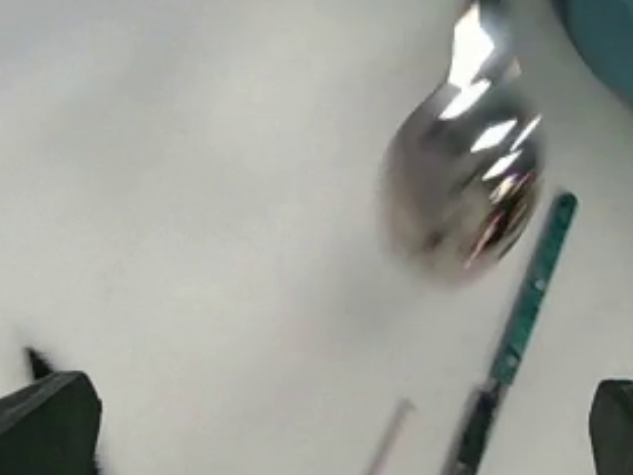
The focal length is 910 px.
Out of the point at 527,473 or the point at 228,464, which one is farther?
the point at 527,473

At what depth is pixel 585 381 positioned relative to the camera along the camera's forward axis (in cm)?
50.0

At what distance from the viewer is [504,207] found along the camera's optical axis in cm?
23.8

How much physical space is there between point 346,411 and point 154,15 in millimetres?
204

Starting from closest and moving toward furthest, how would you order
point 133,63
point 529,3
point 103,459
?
point 103,459, point 133,63, point 529,3

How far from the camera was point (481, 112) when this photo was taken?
9.09 inches

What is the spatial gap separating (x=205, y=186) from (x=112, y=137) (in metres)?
0.046

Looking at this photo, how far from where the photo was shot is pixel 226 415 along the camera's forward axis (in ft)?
1.347

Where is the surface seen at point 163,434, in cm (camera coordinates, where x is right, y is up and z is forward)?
(-6.7, -8.6, 39.8)

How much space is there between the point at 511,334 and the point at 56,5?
0.894ft

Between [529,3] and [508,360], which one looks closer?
[508,360]

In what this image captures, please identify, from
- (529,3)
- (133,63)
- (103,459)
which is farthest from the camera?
(529,3)

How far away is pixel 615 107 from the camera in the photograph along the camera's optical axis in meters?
0.531

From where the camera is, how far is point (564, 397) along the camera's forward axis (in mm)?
492

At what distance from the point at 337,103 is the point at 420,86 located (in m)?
0.051

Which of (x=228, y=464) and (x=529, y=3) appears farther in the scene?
(x=529, y=3)

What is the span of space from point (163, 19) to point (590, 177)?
254 millimetres

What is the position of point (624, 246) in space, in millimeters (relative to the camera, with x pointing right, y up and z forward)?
(181, -5, 523)

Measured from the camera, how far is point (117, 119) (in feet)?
1.333

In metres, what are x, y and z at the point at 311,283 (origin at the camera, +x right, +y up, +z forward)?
(-0.002, -0.022, 0.436)

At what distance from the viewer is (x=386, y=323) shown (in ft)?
1.478

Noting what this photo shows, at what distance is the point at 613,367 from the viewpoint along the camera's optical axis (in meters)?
0.510

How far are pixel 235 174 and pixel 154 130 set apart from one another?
0.042 m
